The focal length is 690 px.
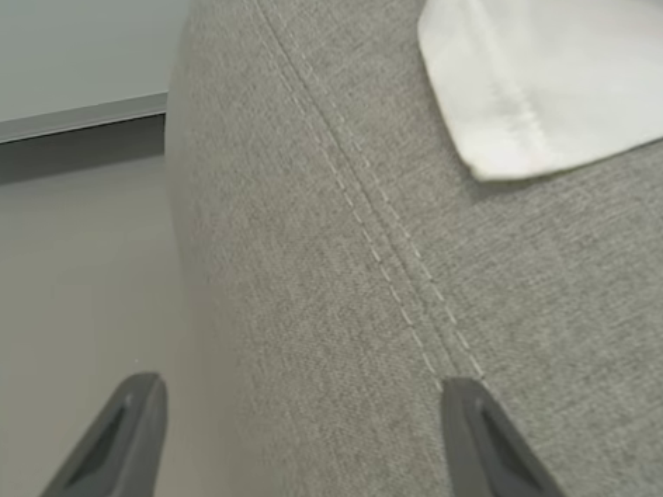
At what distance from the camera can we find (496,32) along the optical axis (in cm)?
17.5

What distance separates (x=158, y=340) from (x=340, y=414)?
403 millimetres

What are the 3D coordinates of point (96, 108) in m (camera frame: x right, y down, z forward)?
(-0.212, -0.125, 0.623)

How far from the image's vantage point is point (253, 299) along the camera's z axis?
20.3 centimetres

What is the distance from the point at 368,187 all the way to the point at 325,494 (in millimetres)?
77

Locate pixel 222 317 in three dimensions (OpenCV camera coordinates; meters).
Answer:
(-0.036, 0.023, 0.227)

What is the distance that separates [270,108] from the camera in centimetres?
21.7

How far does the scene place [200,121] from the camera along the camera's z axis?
0.259 meters

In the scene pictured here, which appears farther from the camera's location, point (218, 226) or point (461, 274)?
point (218, 226)

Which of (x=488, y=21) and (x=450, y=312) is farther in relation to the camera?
(x=488, y=21)

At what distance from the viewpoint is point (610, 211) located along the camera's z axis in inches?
5.82

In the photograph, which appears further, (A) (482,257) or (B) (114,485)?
(A) (482,257)

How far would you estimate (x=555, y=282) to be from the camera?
0.467 feet

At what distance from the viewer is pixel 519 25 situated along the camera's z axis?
175 mm

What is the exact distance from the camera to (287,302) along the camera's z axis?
18.8cm

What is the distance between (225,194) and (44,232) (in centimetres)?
44.8

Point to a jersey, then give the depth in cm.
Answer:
[642,17], 17.6 cm
